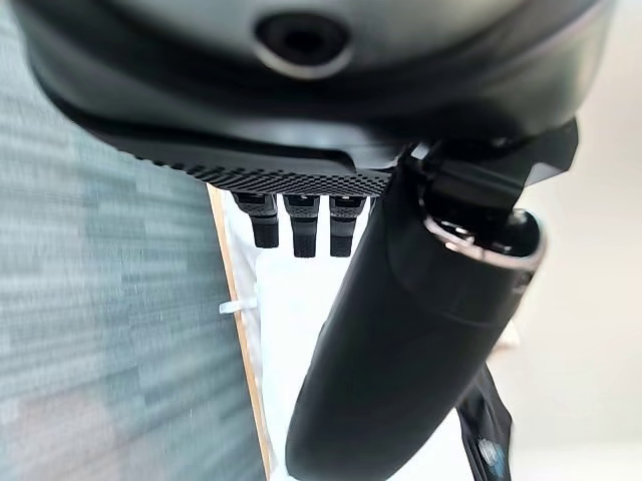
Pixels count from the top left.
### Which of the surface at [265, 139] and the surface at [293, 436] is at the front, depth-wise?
the surface at [265, 139]

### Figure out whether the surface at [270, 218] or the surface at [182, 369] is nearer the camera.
the surface at [270, 218]

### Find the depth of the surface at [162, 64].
4.7cm

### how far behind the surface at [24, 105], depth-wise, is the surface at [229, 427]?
21.8cm

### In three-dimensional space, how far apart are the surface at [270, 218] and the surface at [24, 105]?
78.0cm

